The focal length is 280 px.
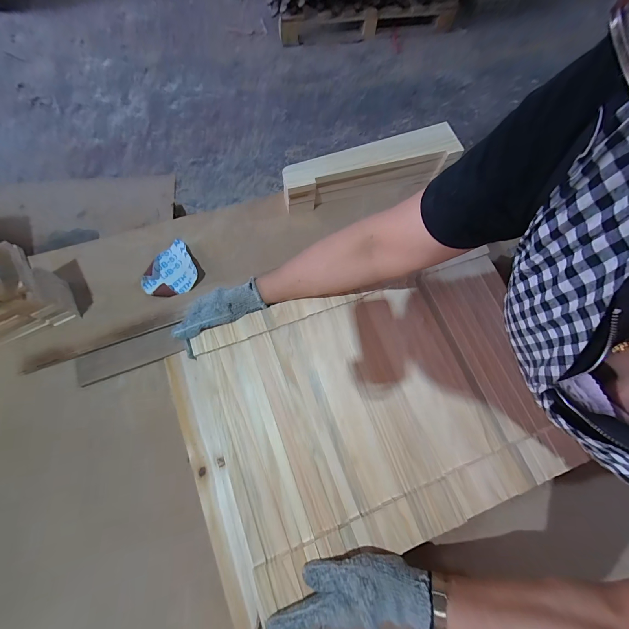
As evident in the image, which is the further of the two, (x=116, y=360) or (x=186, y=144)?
(x=186, y=144)

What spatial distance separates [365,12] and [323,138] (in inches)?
41.10

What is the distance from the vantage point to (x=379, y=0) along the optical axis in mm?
1864

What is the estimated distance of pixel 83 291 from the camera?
0.504 metres

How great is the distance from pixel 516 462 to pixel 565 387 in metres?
0.184

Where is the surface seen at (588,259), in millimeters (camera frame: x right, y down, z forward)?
(185, -37, 192)

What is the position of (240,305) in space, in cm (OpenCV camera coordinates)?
(-10.6, -1.3, 40.4)

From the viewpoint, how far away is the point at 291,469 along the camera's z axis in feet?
1.238

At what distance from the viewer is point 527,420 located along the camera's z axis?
391 millimetres

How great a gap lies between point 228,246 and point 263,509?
43.2 cm

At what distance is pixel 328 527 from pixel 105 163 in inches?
79.19

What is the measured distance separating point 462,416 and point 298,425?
230 millimetres

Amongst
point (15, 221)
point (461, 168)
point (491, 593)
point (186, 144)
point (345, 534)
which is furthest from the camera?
point (186, 144)

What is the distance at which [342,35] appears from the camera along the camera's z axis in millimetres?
1991

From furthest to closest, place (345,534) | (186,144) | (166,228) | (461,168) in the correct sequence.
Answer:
(186,144) → (166,228) → (345,534) → (461,168)

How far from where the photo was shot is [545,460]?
1.223 feet

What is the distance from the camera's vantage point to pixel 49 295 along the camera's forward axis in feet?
1.422

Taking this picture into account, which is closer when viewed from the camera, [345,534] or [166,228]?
[345,534]

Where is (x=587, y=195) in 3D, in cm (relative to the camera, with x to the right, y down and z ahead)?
(17.5, -7.6, 18.2)

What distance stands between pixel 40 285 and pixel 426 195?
1.807 ft

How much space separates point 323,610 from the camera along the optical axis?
0.303 m

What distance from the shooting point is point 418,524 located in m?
0.352

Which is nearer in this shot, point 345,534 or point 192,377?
point 345,534
